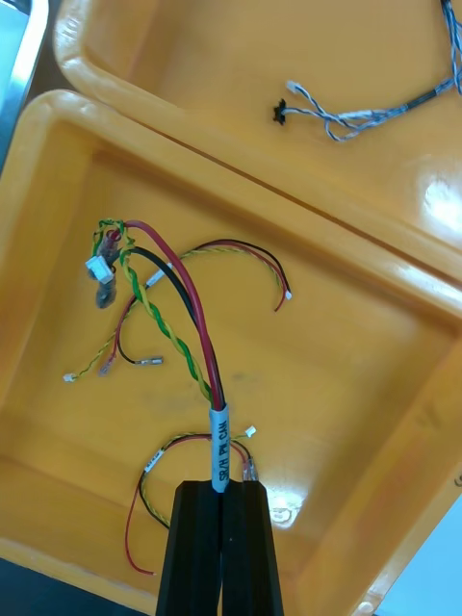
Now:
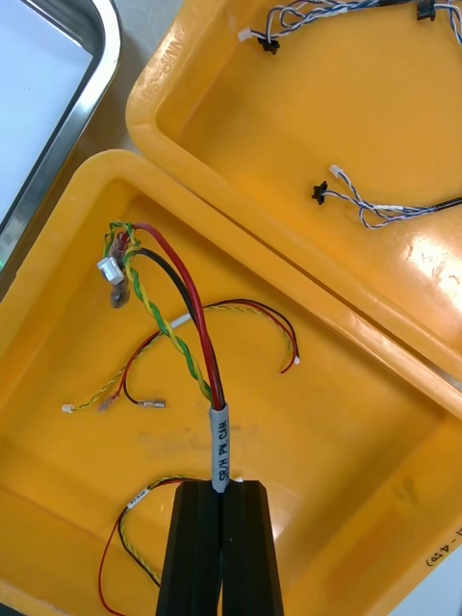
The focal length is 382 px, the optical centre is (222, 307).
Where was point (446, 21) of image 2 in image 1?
out of view
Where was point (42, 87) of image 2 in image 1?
out of view
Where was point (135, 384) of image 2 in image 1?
[130, 343]
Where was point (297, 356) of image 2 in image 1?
[288, 290]
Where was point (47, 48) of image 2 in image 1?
out of view
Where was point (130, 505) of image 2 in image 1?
[147, 469]
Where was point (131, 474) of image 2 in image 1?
[143, 437]
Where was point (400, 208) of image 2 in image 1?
[369, 113]
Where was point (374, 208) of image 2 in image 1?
[340, 118]
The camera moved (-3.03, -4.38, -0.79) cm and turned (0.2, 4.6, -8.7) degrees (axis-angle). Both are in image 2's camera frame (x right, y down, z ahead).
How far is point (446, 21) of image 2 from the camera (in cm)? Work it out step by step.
Same point in image 1: out of view, so can't triangulate
Depth ~ 24.4 cm
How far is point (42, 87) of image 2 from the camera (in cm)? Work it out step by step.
Same point in image 1: out of view, so can't triangulate
Depth ~ 24.6 cm
